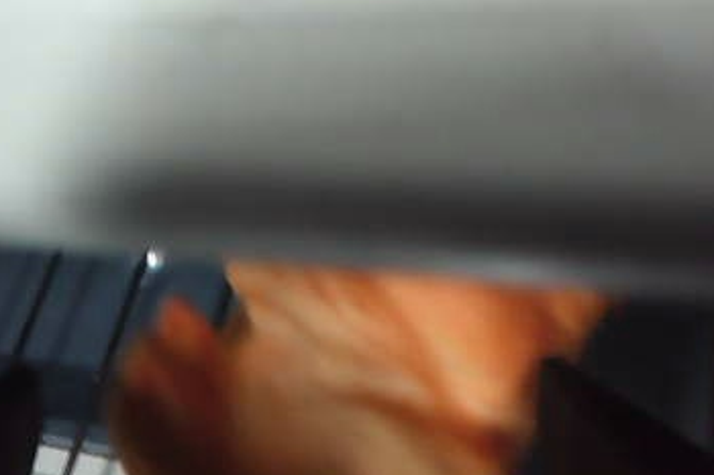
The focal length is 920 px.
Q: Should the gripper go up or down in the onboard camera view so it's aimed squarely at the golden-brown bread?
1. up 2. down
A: 2
